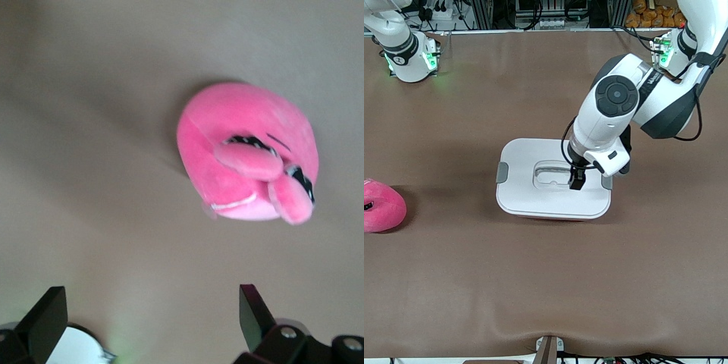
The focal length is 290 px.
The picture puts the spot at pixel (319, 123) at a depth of 42.2 centimetres.
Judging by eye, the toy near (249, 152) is 26.0 centimetres from the camera.
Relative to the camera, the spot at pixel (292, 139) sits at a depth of 32.5 centimetres.
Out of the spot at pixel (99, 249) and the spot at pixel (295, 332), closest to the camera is the spot at pixel (295, 332).
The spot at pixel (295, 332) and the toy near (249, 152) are 17.8 centimetres apart.
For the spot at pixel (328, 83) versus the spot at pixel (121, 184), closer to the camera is the spot at pixel (328, 83).
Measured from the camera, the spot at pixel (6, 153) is 47.9 centimetres away.
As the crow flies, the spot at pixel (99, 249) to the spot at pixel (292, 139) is 38.9 centimetres.
